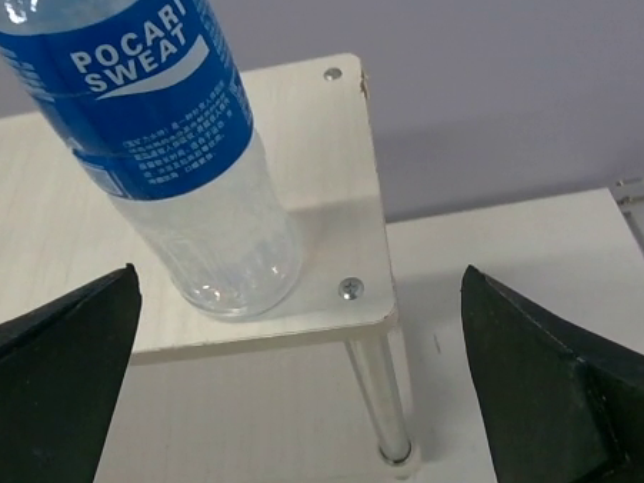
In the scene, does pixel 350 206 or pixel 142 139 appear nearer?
pixel 142 139

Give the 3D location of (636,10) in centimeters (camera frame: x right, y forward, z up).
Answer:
(28.4, 49.7, 20.8)

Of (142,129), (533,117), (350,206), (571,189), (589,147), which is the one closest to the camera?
(142,129)

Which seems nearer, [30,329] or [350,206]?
[30,329]

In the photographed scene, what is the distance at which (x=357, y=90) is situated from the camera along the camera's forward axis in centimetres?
34.4

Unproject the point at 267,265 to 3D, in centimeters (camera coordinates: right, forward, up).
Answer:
(-2.3, 24.4, -1.0)

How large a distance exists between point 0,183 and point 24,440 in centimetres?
31.0

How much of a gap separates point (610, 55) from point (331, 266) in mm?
424

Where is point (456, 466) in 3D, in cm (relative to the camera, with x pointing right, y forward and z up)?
(12.6, 53.7, -21.0)

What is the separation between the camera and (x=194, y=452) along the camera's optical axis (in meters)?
0.523

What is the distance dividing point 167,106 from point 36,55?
0.120ft

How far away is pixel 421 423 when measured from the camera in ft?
1.852

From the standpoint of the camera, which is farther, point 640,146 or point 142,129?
point 640,146

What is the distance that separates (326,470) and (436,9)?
1.345ft

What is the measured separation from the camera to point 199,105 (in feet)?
0.559

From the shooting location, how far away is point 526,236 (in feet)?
2.180

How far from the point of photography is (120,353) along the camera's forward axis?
0.451ft

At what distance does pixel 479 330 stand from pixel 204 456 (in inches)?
17.59

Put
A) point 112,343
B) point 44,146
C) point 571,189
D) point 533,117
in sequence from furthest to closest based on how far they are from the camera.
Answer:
1. point 571,189
2. point 533,117
3. point 44,146
4. point 112,343

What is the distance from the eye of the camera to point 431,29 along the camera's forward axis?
1.622ft

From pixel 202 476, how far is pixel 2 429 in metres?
0.460

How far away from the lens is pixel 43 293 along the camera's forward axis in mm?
299

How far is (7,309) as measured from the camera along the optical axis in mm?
296
